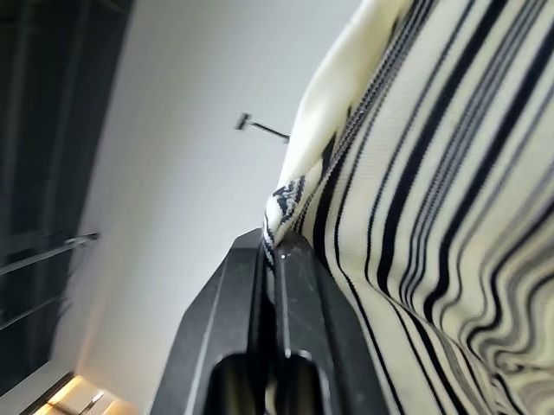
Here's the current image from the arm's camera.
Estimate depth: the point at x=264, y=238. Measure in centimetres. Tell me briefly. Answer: In this image, the depth of the point at x=264, y=238 is roughly 7.6 cm.
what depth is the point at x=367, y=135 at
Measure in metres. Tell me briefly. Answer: In this image, the depth of the point at x=367, y=135 is roughly 0.086 m.
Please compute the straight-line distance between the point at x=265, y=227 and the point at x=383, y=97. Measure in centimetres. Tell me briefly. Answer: The 3D distance between the point at x=265, y=227 and the point at x=383, y=97 comes to 5.6 cm.
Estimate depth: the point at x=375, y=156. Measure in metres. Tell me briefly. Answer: The point at x=375, y=156 lies at roughly 0.088 m from the camera.
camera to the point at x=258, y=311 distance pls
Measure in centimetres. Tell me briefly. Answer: The distance from the camera to the point at x=258, y=311 is 6.0 cm.
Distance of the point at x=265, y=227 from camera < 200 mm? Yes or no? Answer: Yes.
